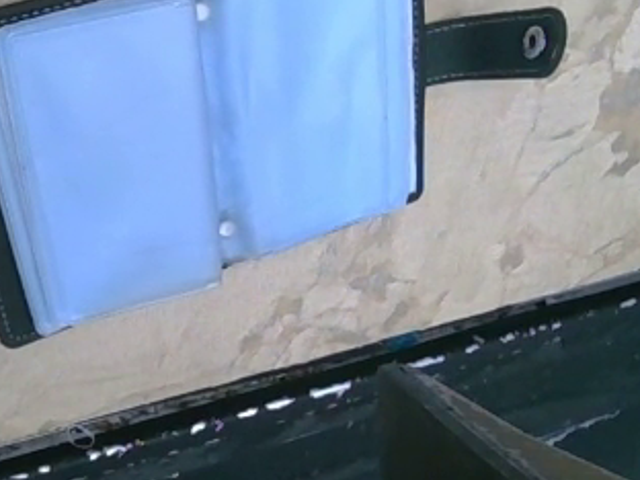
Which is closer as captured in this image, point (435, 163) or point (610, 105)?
point (435, 163)

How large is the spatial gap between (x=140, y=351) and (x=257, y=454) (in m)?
0.075

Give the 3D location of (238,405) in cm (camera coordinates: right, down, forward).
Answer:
(-3.1, 6.2, 33.4)

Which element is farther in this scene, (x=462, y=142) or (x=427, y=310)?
(x=427, y=310)

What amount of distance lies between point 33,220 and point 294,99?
3.50 inches

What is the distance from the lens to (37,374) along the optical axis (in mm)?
280

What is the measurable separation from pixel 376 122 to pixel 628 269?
7.27 inches

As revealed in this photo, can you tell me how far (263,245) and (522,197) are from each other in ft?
0.404

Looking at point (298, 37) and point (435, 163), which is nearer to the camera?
point (298, 37)

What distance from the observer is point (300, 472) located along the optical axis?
364 millimetres

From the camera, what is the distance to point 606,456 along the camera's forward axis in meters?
0.472

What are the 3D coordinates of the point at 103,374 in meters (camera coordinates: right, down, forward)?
(-0.074, 0.046, 0.295)

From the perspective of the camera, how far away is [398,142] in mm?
307

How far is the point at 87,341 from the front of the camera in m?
0.284

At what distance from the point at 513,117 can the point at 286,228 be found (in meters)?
0.105

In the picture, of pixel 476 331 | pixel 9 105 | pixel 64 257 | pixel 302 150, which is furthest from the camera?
pixel 476 331

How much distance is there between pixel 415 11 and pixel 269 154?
2.58 inches

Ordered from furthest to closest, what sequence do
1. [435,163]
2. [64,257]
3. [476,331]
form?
[476,331]
[435,163]
[64,257]

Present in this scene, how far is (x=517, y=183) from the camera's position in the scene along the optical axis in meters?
0.363

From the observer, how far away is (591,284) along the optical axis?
1.375 ft

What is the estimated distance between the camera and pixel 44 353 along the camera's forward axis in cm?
27.7

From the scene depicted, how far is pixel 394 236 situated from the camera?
13.39 inches

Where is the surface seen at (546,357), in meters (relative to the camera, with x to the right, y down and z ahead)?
(0.098, 0.052, 0.416)
